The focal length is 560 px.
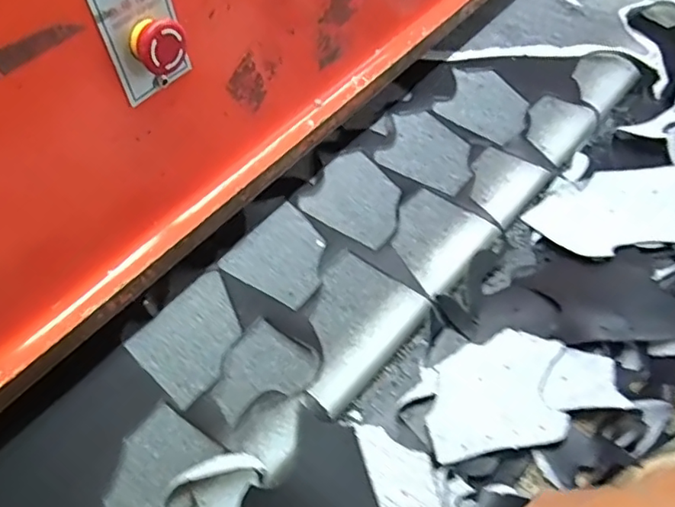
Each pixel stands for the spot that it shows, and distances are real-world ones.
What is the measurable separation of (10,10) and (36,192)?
0.426ft

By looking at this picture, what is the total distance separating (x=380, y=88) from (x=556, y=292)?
295 millimetres

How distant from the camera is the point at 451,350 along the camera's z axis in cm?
53.3

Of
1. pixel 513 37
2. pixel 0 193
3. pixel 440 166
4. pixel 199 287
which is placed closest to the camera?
pixel 0 193

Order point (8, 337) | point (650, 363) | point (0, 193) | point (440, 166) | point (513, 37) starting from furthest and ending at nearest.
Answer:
point (513, 37) > point (440, 166) > point (650, 363) > point (8, 337) > point (0, 193)

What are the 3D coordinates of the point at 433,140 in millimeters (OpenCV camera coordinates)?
(110, -130, 659)

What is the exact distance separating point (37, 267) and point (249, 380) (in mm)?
197

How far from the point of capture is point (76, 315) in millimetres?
448

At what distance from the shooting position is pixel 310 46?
0.553m

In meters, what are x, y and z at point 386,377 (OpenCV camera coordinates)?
(0.044, 0.114, 0.520)

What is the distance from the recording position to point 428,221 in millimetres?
588

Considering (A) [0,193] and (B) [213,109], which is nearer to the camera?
(A) [0,193]

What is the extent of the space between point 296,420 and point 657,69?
627 millimetres

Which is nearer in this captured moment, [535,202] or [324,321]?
[324,321]

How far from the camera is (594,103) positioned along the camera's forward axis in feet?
2.234

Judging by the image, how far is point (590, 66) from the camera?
726 mm

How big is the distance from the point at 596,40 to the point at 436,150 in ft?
0.971

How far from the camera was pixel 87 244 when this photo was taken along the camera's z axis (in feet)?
1.489

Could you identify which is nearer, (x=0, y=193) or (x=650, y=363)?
(x=0, y=193)

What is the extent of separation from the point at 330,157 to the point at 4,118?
0.373 metres

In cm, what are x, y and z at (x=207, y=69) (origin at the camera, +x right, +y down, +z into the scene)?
(-10.8, -15.2, 45.7)

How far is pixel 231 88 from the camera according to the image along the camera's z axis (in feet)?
1.609

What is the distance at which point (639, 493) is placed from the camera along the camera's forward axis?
0.324 metres
